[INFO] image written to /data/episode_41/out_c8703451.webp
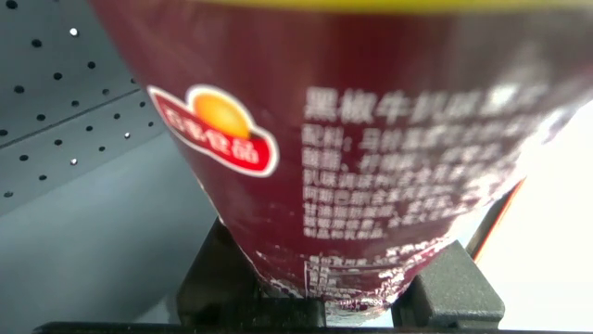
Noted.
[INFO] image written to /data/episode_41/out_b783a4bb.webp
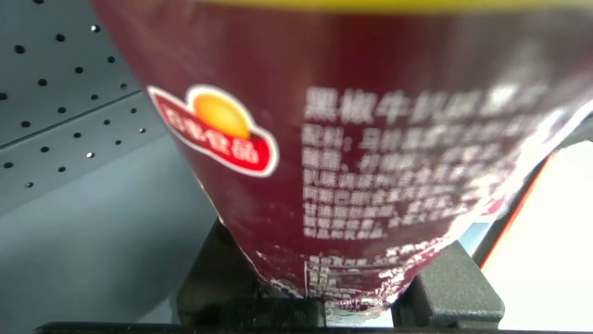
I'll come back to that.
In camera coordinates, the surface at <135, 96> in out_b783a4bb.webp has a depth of 27 cm.
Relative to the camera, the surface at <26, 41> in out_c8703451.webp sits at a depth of 20 cm.
